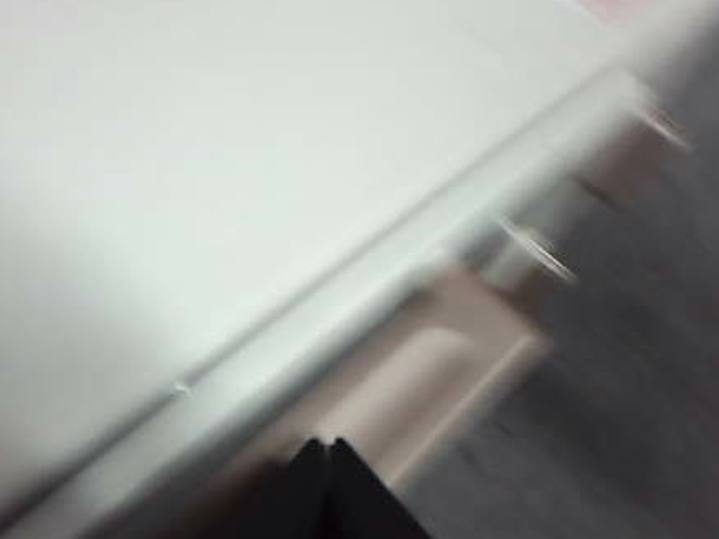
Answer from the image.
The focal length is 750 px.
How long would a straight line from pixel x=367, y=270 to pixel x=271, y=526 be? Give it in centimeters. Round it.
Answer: Close to 6 cm.
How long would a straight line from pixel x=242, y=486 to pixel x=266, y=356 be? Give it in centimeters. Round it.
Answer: Close to 2 cm.
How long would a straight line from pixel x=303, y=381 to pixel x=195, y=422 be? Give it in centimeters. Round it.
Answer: Close to 2 cm.
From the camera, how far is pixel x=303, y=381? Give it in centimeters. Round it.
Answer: Maybe 13 cm.
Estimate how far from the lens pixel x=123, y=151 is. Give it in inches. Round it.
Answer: I'd estimate 6 in.
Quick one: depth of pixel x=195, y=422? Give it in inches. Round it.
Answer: It's about 5 in away.
